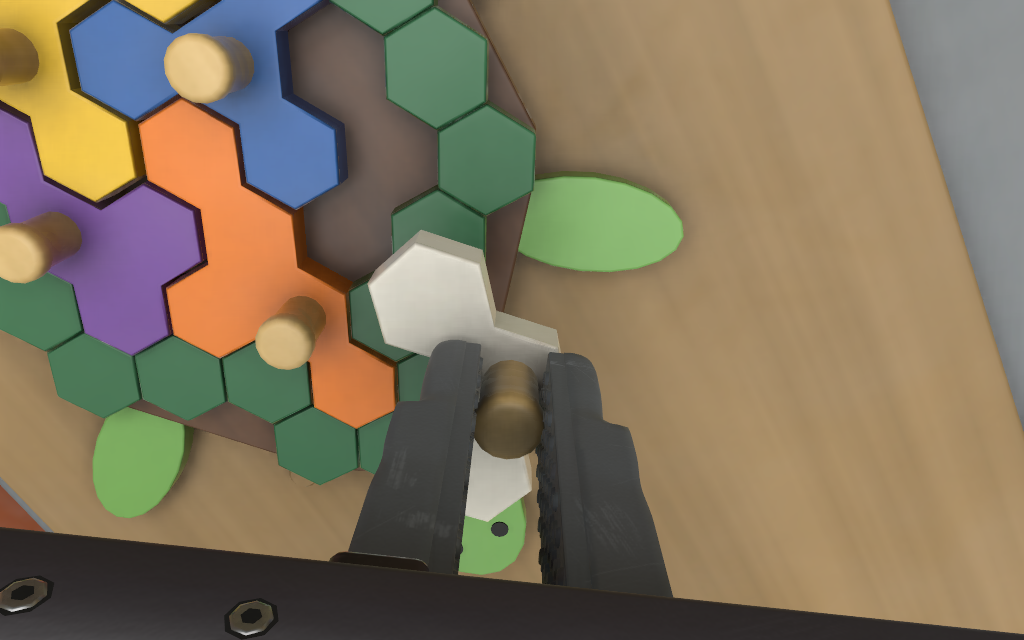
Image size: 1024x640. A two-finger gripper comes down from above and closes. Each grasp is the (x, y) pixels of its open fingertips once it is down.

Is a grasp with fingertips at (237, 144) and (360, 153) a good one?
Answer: No

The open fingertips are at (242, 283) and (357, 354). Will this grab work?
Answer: Yes

